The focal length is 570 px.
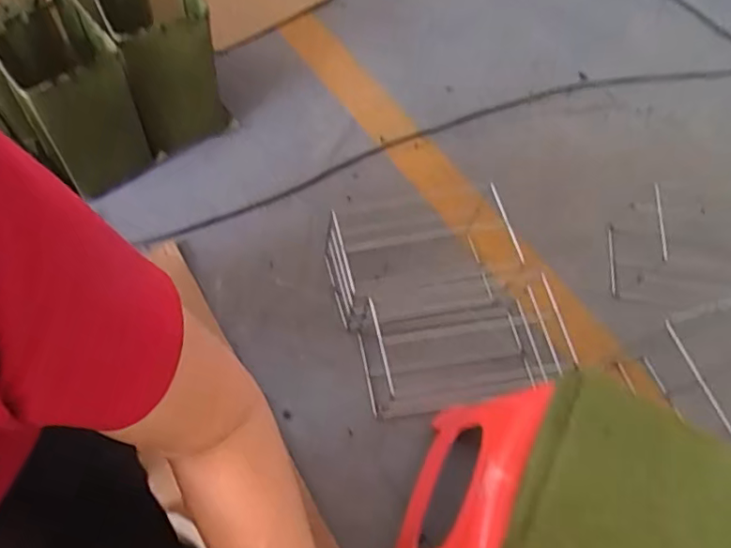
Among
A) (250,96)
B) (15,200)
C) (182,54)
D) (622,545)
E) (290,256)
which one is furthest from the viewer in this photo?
(250,96)

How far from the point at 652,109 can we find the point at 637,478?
3.245ft

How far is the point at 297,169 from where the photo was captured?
1059mm

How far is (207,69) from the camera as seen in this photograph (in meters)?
0.84

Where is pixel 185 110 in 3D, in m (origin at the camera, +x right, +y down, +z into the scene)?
(-0.289, -0.263, 0.893)

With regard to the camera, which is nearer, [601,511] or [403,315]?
[601,511]

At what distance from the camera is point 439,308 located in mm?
920

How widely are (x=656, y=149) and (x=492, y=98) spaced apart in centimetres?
32.8

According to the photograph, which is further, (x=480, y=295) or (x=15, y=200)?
(x=480, y=295)

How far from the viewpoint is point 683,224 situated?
96.7 centimetres

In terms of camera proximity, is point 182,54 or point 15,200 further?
point 182,54

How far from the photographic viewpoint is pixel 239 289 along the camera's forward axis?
2.934 ft

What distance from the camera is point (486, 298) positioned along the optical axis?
3.002ft

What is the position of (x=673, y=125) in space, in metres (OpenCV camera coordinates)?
(0.638, -0.310, 1.246)

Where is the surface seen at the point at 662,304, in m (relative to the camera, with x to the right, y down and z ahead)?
(0.469, 0.049, 0.948)

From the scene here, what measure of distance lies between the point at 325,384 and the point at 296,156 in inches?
17.61

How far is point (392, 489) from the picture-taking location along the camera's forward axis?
781 millimetres

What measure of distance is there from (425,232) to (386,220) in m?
0.07

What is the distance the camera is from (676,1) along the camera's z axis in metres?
1.52

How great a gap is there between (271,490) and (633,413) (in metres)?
0.32

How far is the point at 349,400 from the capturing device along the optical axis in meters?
0.83

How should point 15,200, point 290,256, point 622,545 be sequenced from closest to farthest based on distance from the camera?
point 15,200 → point 622,545 → point 290,256

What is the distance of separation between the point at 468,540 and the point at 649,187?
2.207 feet
